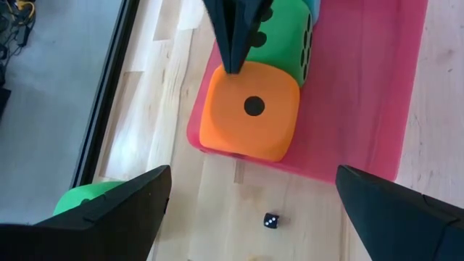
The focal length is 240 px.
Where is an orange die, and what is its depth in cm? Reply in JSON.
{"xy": [250, 109], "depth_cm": 19.8}
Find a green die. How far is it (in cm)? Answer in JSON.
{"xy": [286, 36], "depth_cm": 20.9}
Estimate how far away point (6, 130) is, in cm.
206.4
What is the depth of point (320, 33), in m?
0.285
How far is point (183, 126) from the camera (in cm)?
32.3
